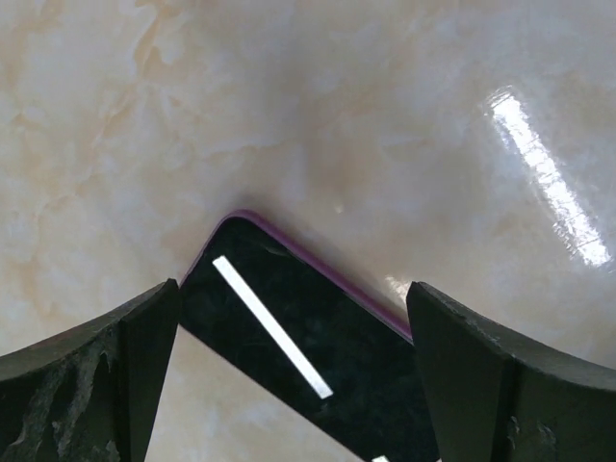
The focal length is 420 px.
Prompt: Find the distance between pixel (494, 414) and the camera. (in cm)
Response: 8.5 centimeters.

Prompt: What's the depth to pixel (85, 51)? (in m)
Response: 0.182 meters.

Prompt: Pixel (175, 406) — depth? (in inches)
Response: 9.1 inches.

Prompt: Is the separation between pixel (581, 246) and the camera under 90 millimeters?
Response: Nope.

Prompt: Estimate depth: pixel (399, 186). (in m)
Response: 0.168 meters.

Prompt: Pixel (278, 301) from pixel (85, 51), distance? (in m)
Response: 0.140 meters.

